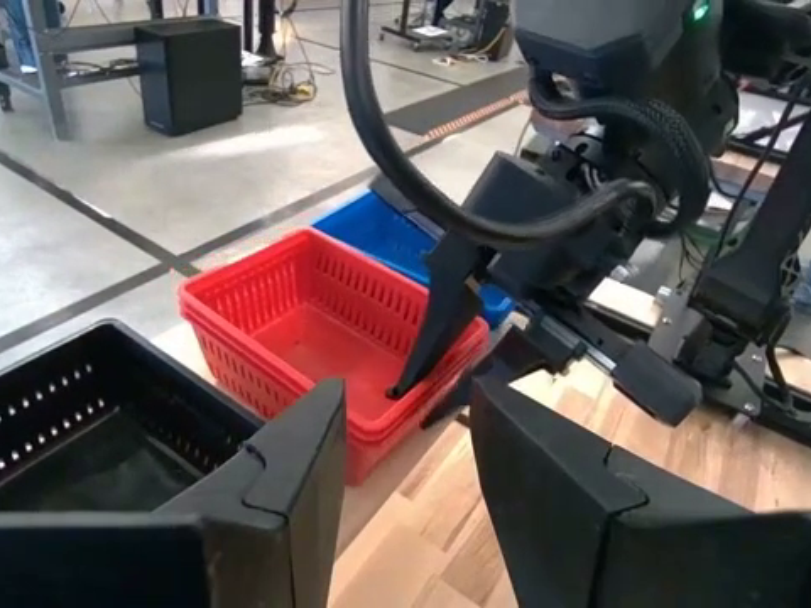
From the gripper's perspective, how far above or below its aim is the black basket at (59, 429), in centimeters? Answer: 10.6 cm down
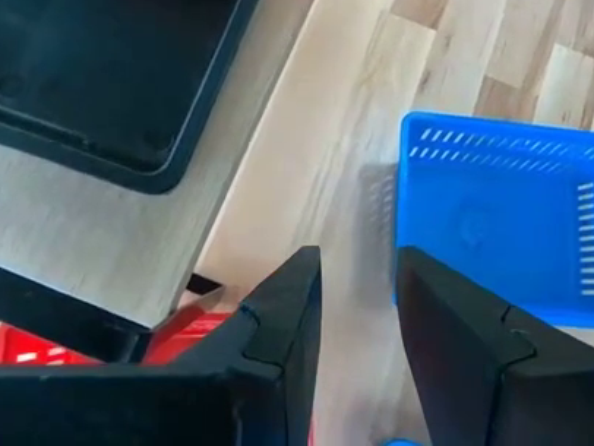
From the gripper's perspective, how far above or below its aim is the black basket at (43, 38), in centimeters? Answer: 4.8 cm up
